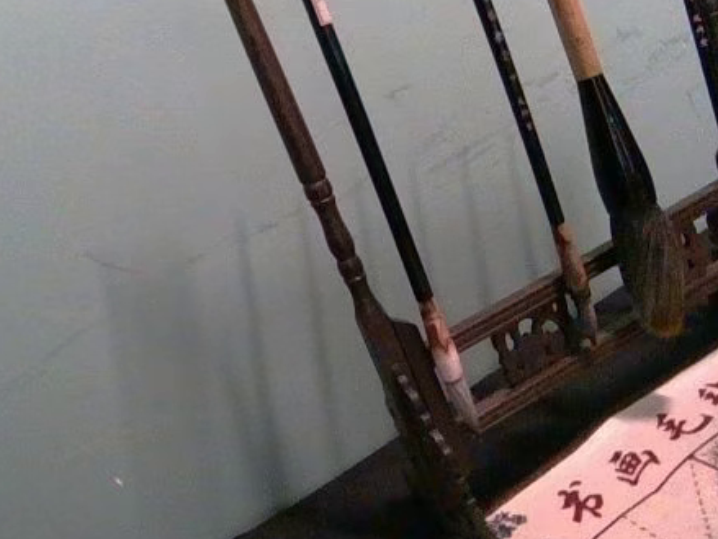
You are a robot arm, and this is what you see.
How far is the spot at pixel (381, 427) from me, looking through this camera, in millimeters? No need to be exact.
Approx. 437 mm
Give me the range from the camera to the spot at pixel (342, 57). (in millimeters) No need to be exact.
Approx. 289 mm
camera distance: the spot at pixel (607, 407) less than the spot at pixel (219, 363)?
Yes
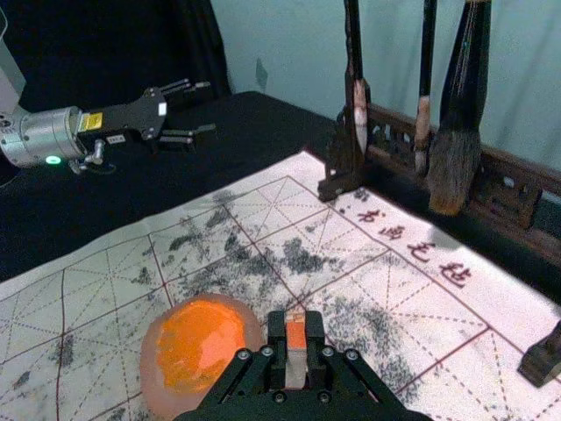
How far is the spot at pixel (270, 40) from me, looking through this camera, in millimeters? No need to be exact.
Approx. 693 mm
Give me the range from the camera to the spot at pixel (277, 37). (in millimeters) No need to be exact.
Approx. 666 mm
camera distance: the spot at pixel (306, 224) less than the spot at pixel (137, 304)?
No
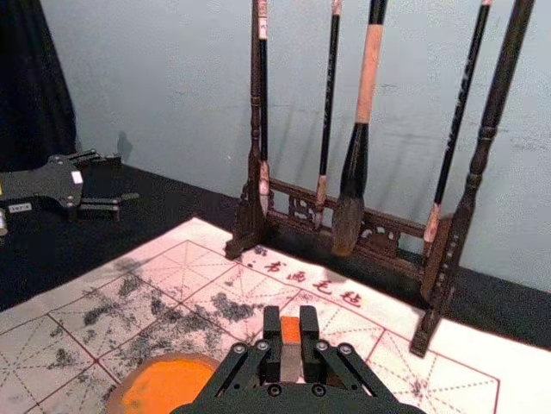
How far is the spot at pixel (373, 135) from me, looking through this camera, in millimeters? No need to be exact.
Approx. 460 mm
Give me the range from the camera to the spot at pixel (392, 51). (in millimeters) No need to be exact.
Approx. 412 mm
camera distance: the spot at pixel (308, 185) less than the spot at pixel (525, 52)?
No
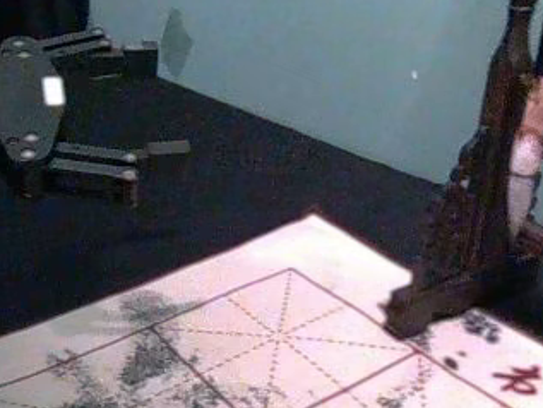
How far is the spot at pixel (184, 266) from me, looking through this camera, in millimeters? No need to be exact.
Approx. 414 mm
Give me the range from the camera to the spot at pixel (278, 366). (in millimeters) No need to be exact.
Approx. 330 mm
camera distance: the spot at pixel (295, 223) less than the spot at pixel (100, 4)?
Yes
